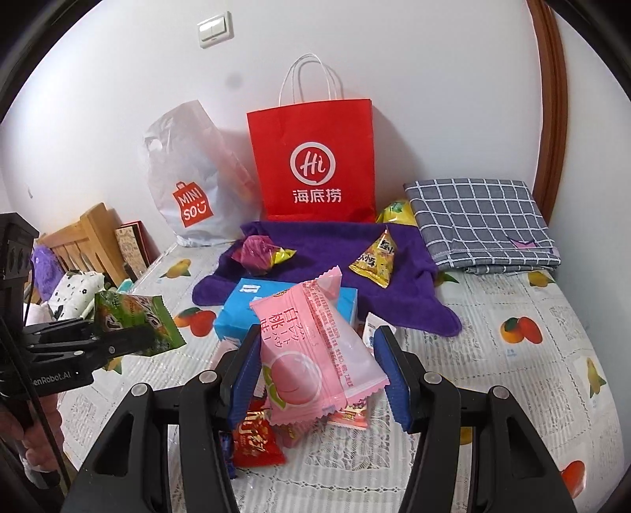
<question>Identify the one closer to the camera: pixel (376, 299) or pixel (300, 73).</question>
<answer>Looks like pixel (376, 299).</answer>
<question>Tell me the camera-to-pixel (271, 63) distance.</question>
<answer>37.6 cm, roughly.</answer>
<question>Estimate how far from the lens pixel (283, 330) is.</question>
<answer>Maybe 10.7 cm.</answer>
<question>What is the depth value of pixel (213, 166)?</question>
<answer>About 40.8 cm.</answer>
